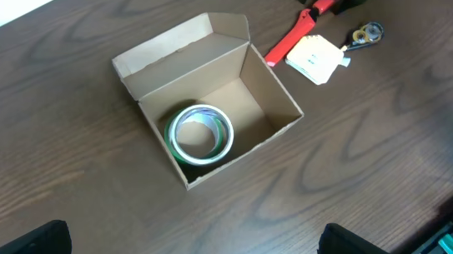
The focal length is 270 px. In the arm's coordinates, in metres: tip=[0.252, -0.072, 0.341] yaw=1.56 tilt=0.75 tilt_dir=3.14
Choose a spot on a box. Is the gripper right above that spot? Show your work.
Box: at (199, 65)
Spot straight below the gripper: (192, 226)
Gap right in the picture ≈ 0.010 m
Gap up in the picture ≈ 0.230 m
Picture right, in the arm's axes = (cos(yaw), sin(yaw)) = (cos(1.56), sin(1.56)) = (0.011, 1.000)
Picture up, in the arm's axes = (-sin(yaw), cos(yaw)) = (-1.000, 0.011)
Move = gap right × picture right + gap up × picture up = 0.010 × (0.011, 1.000) + 0.230 × (-1.000, 0.011) = (-0.230, 0.013) m
Target = tip + move = (0.252, -0.072) + (-0.230, 0.013) = (0.022, -0.059) m
Length of the move = √((-0.230)² + 0.013²) = 0.230 m
Lined up (within 0.02 m)? 0.230 ≥ 0.02, so no
